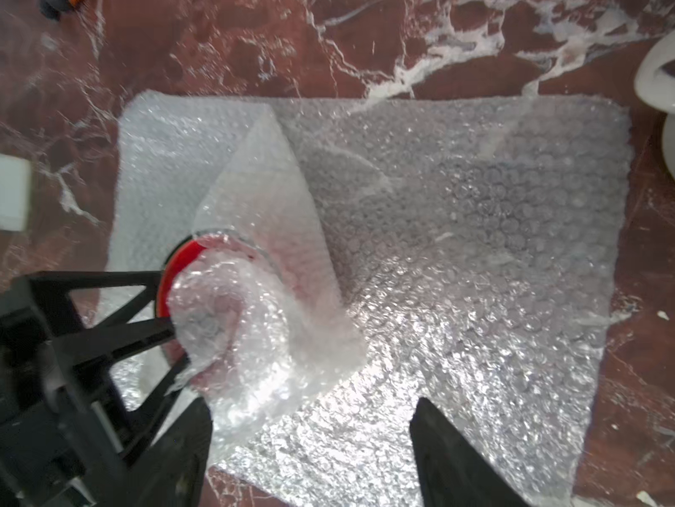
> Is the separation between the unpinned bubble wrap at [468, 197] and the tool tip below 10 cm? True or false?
false
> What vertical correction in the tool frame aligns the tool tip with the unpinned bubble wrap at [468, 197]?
up 3.0 cm
